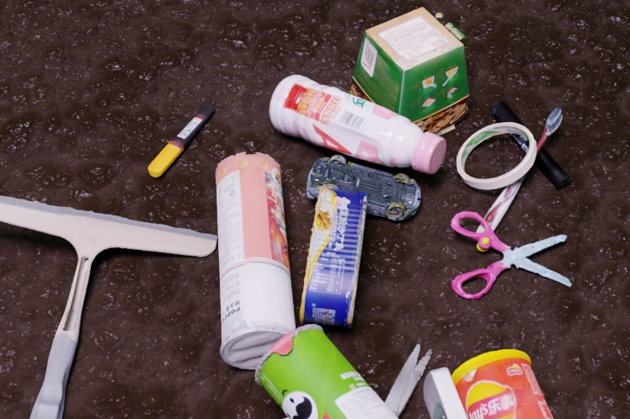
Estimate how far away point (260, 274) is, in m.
0.711
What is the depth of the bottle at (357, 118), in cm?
83.0
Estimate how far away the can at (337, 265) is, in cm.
74.3
